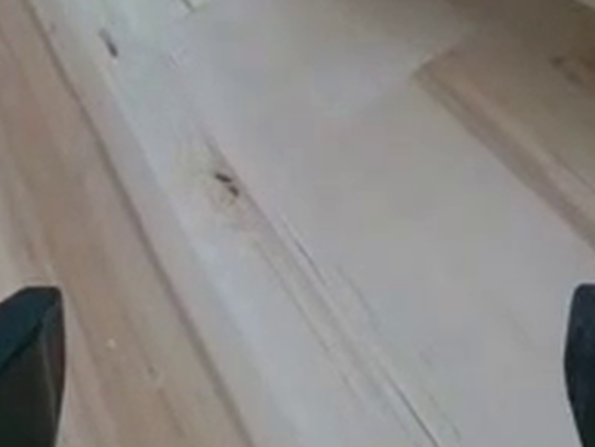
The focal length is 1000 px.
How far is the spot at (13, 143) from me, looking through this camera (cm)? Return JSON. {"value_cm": 28.9}
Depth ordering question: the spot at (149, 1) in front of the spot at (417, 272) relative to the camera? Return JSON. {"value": false}
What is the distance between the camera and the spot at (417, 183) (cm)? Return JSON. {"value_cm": 23.1}
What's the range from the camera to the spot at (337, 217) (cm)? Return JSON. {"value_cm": 23.3}
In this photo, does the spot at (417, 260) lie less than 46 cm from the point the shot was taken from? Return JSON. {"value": true}
